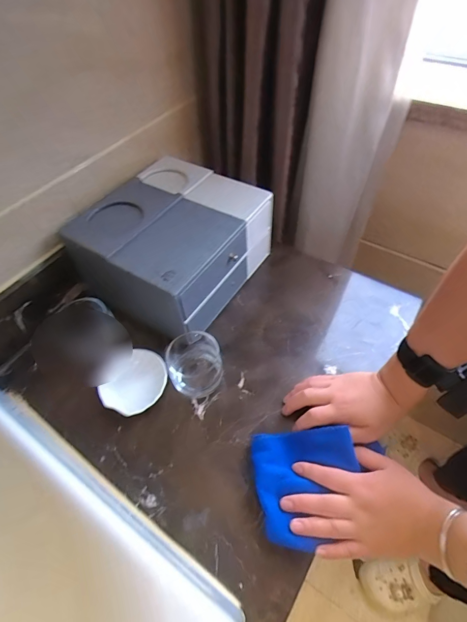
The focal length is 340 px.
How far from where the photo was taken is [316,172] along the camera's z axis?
67.3 cm

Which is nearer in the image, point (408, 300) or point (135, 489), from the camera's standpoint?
point (135, 489)

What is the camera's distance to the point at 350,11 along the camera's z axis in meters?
0.50

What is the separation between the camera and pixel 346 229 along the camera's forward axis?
75.6 centimetres

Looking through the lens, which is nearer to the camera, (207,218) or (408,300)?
(207,218)

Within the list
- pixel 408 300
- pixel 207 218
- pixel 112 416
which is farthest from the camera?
pixel 408 300

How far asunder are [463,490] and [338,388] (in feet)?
2.34

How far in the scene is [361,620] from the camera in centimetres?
84.0

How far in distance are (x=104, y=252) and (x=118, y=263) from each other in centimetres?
2.9

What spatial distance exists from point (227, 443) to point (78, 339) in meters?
0.25

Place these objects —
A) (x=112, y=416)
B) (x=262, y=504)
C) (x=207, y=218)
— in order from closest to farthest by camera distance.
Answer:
1. (x=262, y=504)
2. (x=112, y=416)
3. (x=207, y=218)

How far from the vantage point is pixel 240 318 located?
0.56 m

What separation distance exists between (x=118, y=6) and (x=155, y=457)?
56.5 cm

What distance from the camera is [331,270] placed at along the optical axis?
0.62 meters

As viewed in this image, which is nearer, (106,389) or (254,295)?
(106,389)

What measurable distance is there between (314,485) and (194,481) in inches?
5.61

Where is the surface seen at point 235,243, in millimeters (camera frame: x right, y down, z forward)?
(3, -100, 503)

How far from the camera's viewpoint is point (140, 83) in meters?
0.52

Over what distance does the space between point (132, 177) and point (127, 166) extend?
1.8 centimetres

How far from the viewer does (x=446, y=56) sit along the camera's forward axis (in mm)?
542

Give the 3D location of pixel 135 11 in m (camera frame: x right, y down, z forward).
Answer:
(-0.138, -0.421, 0.474)

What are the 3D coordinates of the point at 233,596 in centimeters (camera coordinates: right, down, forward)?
(0.0, 29.3, 34.5)

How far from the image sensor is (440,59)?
0.55 metres
